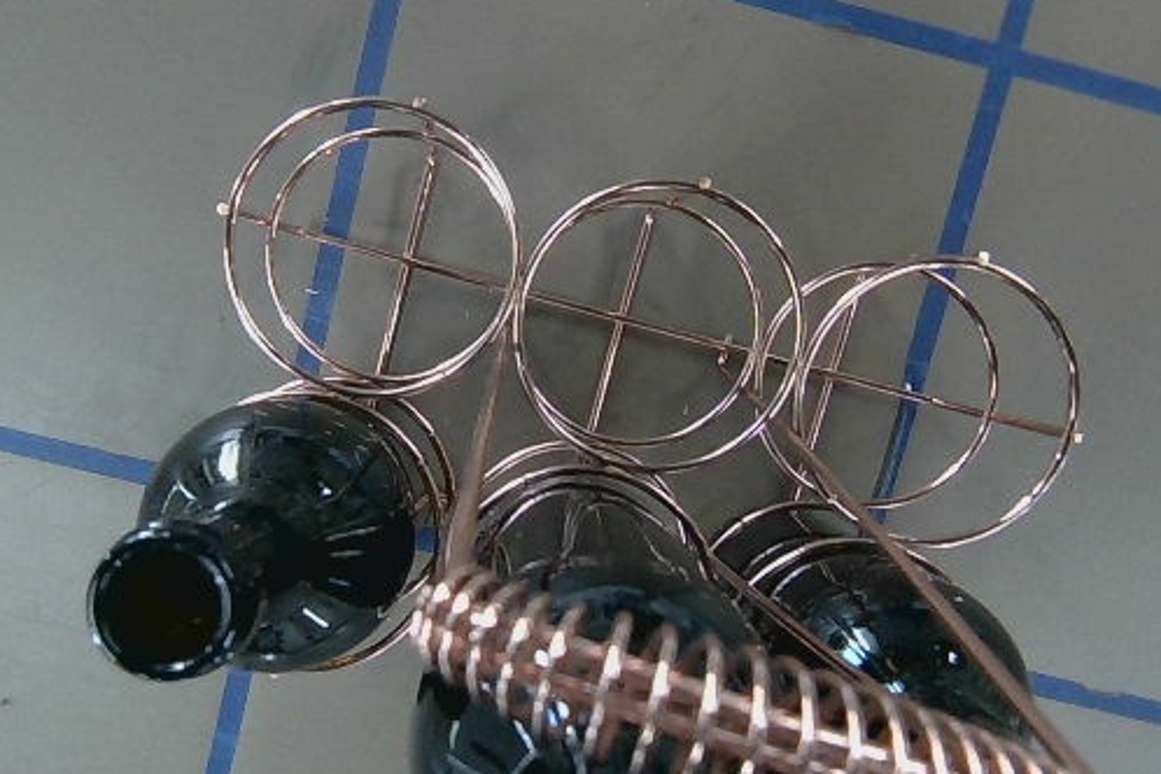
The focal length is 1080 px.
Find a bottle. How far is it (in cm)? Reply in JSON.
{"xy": [266, 560], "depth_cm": 20.2}
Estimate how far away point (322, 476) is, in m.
0.261
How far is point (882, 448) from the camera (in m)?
0.436
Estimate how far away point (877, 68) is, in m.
0.416
